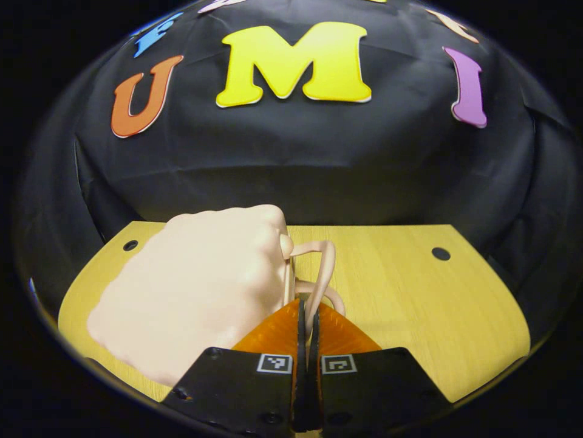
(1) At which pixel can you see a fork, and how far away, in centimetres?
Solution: I don't see the fork anywhere in the frame.
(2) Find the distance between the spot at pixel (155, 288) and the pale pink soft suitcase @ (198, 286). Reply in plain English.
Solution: The distance from the spot at pixel (155, 288) to the pale pink soft suitcase @ (198, 286) is 4 cm.
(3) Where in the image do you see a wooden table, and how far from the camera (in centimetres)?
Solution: (411, 292), 28 cm
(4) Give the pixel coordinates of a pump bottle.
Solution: No pump bottle in view, so I can't say.
